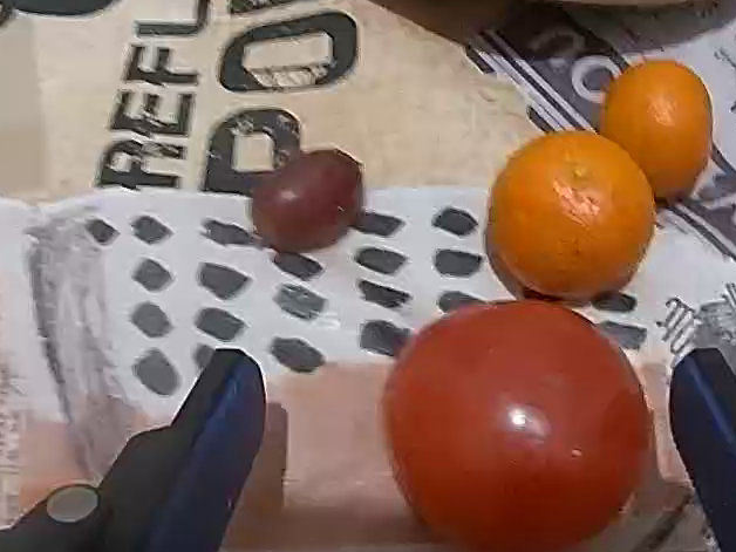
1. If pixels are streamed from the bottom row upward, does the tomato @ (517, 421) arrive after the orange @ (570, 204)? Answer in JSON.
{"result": "no"}
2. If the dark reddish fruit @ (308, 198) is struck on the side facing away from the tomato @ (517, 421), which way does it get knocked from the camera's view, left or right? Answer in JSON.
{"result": "right"}
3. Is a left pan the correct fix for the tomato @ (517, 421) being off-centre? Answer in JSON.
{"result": "no"}
